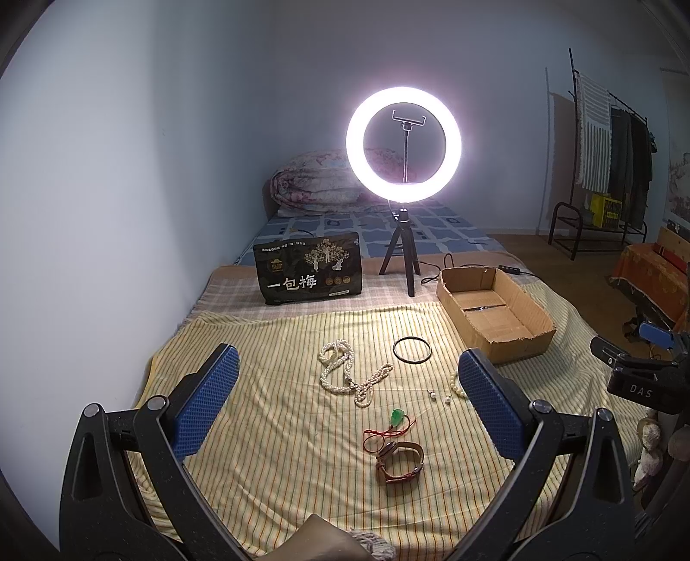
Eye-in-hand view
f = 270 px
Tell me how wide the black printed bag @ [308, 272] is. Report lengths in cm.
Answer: Around 14.4 centimetres
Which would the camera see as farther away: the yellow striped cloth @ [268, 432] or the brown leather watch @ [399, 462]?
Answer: The yellow striped cloth
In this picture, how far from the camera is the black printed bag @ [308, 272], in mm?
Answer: Around 591 millimetres
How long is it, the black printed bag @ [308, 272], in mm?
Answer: Around 236 millimetres
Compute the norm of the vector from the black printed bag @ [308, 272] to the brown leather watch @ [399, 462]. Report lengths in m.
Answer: Around 0.429 metres
